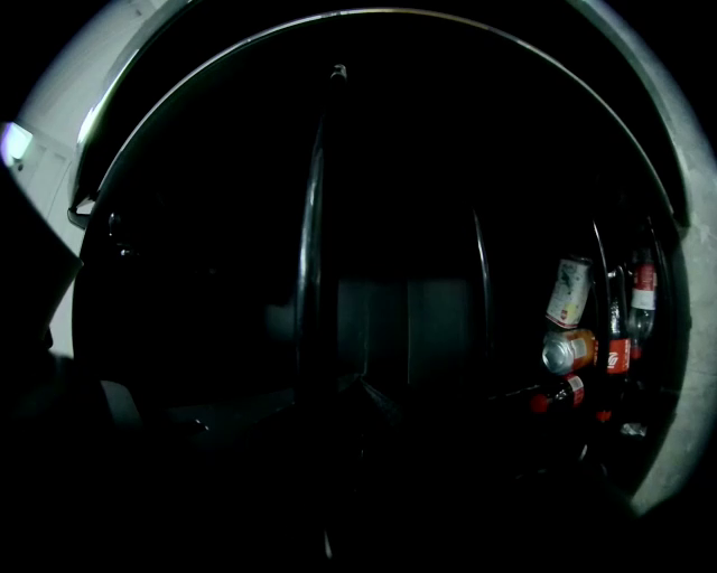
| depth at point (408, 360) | 0.26 m |
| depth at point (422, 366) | 0.25 m |
